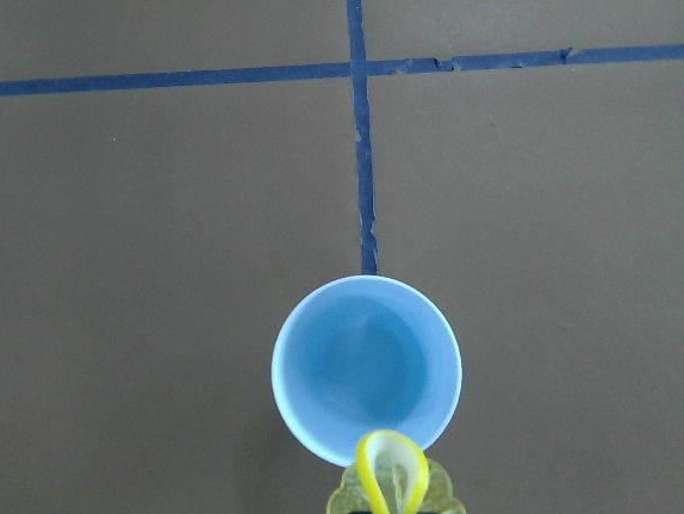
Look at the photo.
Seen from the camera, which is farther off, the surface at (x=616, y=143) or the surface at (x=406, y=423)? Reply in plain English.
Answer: Probably the surface at (x=616, y=143).
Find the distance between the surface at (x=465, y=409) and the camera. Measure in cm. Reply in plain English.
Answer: Roughly 30.0 cm from the viewpoint.
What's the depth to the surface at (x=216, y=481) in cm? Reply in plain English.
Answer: About 29.6 cm.
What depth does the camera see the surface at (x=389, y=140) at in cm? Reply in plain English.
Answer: It's 32.9 cm away.
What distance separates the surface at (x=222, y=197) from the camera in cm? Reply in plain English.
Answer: Looks like 32.5 cm.
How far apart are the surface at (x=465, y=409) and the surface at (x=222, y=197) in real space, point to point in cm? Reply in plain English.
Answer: 18.3 cm
